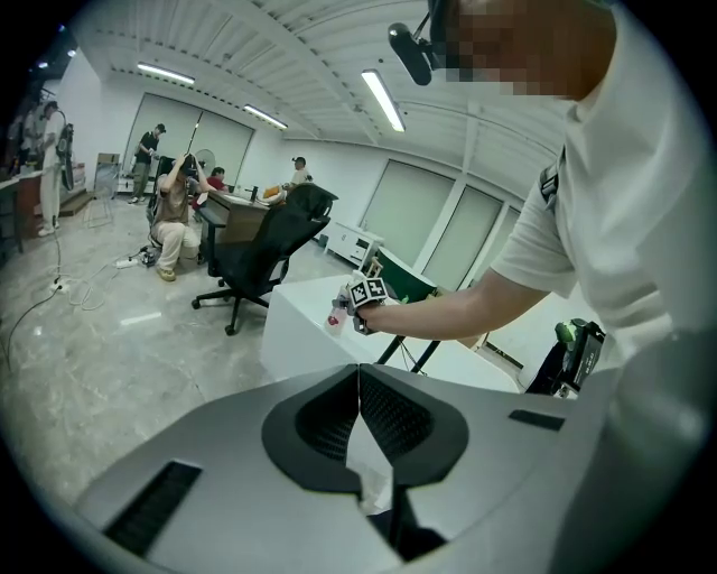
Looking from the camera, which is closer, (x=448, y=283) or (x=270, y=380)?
(x=270, y=380)

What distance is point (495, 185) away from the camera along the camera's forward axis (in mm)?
2404

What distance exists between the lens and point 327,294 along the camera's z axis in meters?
0.912

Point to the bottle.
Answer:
(336, 317)

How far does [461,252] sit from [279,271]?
325.1 centimetres

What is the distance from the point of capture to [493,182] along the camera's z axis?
2.268m

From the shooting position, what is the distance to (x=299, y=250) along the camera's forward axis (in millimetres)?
3180

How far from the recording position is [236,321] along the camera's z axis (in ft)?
3.672

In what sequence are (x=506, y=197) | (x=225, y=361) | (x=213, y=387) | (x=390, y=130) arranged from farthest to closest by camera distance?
(x=390, y=130)
(x=506, y=197)
(x=225, y=361)
(x=213, y=387)

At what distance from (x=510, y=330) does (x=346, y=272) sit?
333.5 centimetres

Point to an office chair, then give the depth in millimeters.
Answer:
[263, 242], 780 millimeters

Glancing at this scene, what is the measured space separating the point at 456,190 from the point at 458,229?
77.7cm

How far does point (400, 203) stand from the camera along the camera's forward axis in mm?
3391

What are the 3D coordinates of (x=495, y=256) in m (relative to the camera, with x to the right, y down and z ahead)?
(2.608, -0.545, 2.660)

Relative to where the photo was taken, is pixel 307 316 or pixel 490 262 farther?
pixel 490 262

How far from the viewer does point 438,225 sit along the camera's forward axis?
3.051 metres

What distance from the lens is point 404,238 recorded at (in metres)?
3.477

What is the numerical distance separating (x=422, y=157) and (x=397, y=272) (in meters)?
2.575

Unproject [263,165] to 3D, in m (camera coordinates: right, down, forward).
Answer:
(-3.019, -3.852, 4.359)
